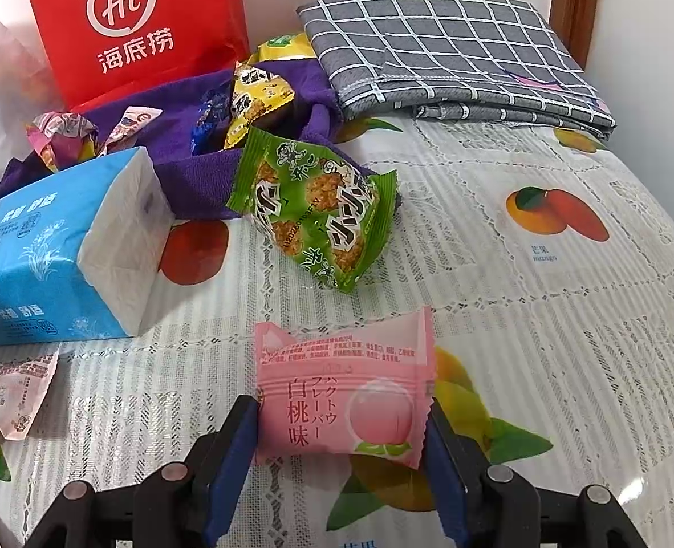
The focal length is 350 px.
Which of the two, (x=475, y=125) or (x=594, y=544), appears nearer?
(x=594, y=544)

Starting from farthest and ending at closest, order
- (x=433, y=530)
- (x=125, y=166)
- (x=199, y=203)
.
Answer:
(x=199, y=203) > (x=125, y=166) > (x=433, y=530)

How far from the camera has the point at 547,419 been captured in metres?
0.111

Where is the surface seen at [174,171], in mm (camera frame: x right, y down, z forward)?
(-91, -60, 179)

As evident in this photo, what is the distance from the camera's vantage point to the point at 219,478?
2.67 inches

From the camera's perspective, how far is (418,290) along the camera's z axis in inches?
6.16

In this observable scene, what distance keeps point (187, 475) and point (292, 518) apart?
1.86 inches

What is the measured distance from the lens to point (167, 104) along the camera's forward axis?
0.322 metres

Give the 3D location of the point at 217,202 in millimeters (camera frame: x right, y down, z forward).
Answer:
(-67, -42, 189)

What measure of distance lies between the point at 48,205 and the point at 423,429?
190 mm

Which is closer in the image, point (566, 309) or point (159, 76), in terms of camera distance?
point (566, 309)

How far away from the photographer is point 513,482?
0.206 ft

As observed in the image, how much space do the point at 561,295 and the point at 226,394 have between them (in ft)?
0.534

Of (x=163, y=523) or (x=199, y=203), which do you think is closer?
(x=163, y=523)

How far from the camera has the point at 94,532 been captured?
0.046 meters

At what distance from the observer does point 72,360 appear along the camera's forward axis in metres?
0.137

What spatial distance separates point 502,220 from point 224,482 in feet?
0.618

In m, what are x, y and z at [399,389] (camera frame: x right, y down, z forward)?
(0.019, 0.035, 0.103)

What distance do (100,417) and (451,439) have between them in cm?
14.0

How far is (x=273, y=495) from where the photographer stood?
3.92 inches

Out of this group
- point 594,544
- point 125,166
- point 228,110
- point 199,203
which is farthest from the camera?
point 228,110

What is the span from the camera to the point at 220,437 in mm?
84

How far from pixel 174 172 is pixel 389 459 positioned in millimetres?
179
